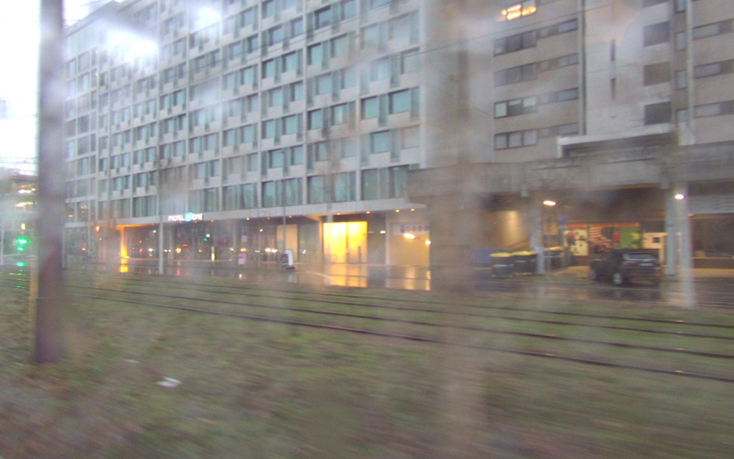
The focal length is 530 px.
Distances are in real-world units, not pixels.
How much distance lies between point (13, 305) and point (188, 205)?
1790 inches

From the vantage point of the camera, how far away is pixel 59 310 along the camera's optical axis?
10644mm

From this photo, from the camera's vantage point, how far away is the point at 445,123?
137ft

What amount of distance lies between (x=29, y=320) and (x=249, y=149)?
1653 inches

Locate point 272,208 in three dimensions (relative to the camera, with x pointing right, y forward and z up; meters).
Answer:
(-8.96, 48.68, 1.95)

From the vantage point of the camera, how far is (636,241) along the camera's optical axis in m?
36.9

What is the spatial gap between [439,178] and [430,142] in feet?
18.5

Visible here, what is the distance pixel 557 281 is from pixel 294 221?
27.3 metres

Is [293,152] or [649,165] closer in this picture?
[649,165]

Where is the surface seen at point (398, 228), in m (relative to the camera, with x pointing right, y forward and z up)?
(2.47, 43.21, 0.08)

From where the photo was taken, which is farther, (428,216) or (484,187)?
(428,216)

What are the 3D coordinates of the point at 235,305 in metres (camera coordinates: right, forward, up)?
(-3.07, 11.97, -1.71)

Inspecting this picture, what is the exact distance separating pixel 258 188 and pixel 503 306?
39466 millimetres

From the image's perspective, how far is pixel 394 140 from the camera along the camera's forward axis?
1604 inches

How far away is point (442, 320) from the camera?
9658 mm

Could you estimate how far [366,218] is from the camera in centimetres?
4458

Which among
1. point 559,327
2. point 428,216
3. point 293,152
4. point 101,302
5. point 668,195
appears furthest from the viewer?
point 293,152

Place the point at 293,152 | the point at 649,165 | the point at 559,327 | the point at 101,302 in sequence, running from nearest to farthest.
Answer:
the point at 559,327 → the point at 101,302 → the point at 649,165 → the point at 293,152

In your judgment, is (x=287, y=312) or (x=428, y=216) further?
(x=428, y=216)

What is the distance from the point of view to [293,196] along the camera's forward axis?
4696cm

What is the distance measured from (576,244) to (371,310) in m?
31.2

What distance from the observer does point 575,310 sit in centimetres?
1147

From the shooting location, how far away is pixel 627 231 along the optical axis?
3721 cm
